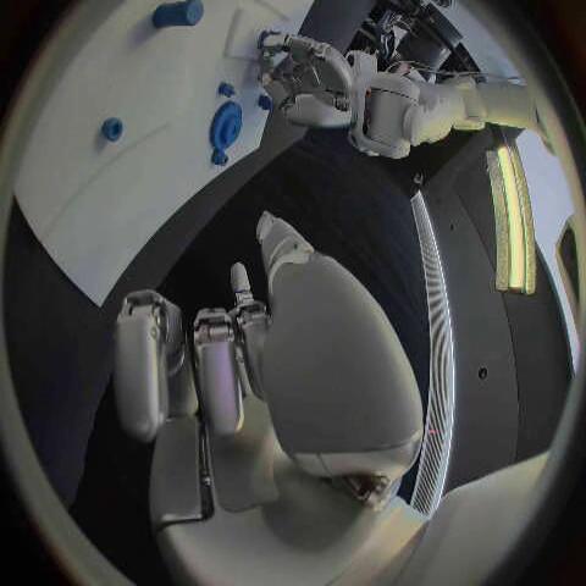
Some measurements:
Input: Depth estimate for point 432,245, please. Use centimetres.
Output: 139.7
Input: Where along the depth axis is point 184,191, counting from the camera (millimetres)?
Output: 196
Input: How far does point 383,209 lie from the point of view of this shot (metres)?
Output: 1.428
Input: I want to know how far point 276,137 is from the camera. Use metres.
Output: 0.399
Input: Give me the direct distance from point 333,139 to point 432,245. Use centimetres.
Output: 152.0
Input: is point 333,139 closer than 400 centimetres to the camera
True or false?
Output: True.
